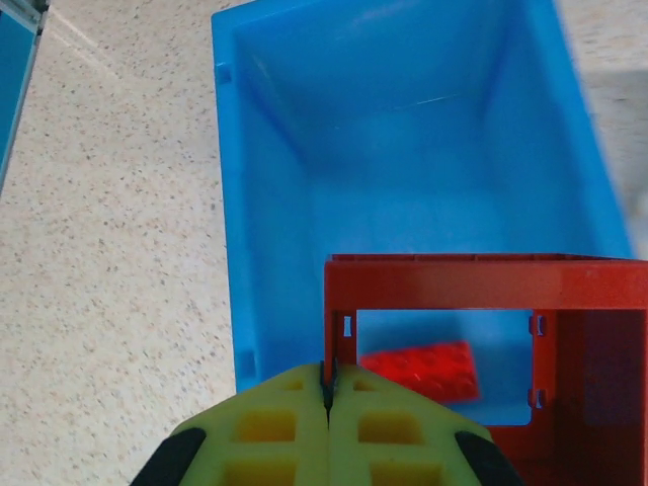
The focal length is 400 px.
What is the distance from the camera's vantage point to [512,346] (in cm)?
23.3

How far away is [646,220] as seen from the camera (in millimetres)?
231

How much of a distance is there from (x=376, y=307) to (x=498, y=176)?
0.661 feet

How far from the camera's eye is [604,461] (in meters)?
0.089

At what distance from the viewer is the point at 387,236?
0.868 ft

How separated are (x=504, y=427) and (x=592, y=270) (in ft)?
0.190

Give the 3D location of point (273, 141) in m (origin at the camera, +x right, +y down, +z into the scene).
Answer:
(-0.029, -0.059, 0.229)

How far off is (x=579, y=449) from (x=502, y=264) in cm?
5.9

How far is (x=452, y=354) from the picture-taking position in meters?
0.222

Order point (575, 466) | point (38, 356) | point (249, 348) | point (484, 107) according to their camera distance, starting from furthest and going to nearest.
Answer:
point (38, 356) > point (484, 107) > point (249, 348) > point (575, 466)

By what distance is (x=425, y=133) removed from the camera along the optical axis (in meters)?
0.271

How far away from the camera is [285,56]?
0.217 metres

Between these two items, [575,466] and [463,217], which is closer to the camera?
[575,466]

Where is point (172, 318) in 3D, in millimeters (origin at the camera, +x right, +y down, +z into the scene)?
(-113, 57, 294)

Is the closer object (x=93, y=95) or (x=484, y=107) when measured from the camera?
(x=484, y=107)

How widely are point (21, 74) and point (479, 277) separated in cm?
51.1

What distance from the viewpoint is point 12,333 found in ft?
1.071
